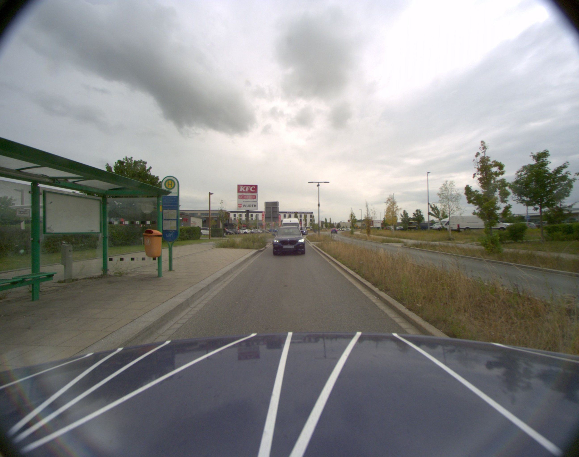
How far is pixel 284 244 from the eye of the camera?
11.3 metres

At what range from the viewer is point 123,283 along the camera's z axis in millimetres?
5410

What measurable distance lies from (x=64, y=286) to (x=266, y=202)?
31.8 metres

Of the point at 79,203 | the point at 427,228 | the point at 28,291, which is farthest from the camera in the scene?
the point at 427,228

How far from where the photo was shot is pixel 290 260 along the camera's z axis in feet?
34.0

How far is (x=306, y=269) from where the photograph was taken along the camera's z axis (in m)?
8.02

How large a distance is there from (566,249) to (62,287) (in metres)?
22.7

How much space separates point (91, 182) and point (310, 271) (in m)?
6.39

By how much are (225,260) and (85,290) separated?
5.12 metres

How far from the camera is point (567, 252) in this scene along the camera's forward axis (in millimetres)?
11652

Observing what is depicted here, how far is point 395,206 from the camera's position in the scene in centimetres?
3590

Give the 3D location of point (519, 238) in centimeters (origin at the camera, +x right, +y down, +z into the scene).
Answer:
(1785, 61, 1588)

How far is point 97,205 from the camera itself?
213 inches

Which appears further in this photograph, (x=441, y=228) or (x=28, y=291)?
(x=441, y=228)

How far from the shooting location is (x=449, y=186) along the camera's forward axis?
22822 millimetres

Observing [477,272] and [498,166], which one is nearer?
[477,272]

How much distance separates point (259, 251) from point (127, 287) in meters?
9.03

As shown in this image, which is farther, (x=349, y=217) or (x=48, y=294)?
(x=349, y=217)

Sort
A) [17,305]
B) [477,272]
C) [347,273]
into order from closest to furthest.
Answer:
1. [17,305]
2. [347,273]
3. [477,272]

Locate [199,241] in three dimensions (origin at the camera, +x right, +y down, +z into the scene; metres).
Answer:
(-9.48, 1.11, 21.08)

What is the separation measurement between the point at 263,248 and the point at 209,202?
1345 cm

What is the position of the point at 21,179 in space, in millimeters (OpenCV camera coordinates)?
(-5090, -962, 3845)

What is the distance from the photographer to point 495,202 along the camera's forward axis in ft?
34.4
